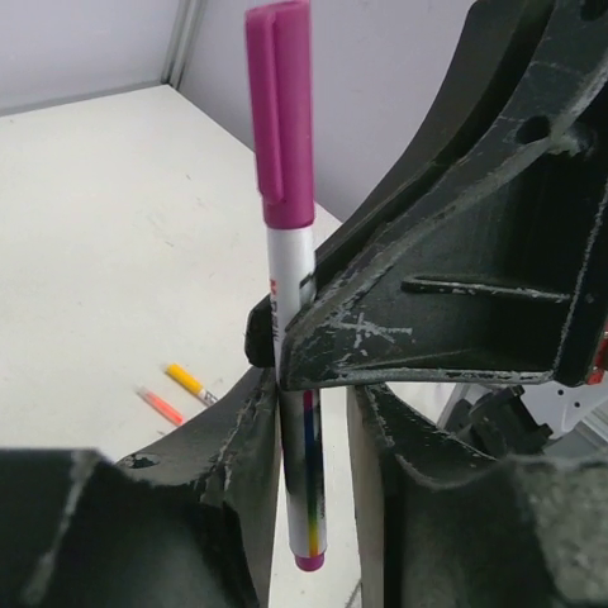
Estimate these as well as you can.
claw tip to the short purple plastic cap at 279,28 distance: 9.3 centimetres.
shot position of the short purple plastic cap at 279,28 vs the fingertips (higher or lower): Higher.
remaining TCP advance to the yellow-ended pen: 18.6 centimetres.
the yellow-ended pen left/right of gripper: Left.
